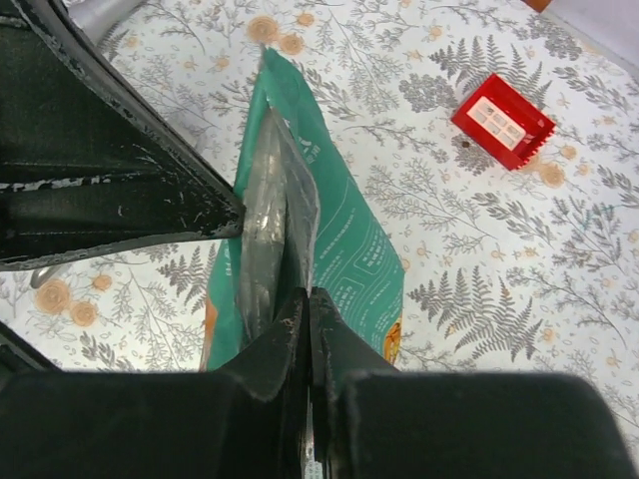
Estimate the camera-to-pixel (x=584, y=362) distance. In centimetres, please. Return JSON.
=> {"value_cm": 49.3}
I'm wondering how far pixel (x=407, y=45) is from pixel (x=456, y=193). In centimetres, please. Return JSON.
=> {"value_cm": 20.0}
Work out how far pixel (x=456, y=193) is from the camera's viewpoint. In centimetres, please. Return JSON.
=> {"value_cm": 52.0}
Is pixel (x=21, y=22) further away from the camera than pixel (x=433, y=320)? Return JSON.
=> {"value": false}
